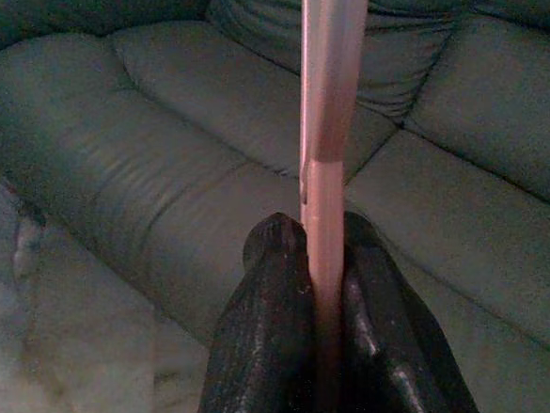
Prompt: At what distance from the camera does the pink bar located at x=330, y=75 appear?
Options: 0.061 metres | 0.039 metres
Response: 0.061 metres

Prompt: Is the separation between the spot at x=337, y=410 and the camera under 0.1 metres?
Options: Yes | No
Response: Yes

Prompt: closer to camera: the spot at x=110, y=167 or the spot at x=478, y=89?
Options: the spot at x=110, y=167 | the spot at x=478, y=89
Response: the spot at x=110, y=167

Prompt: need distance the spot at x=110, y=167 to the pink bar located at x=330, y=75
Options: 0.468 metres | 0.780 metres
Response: 0.468 metres

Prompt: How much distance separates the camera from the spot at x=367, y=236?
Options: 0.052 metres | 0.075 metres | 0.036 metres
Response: 0.075 metres

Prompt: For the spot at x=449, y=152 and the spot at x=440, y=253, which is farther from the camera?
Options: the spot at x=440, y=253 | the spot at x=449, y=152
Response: the spot at x=449, y=152

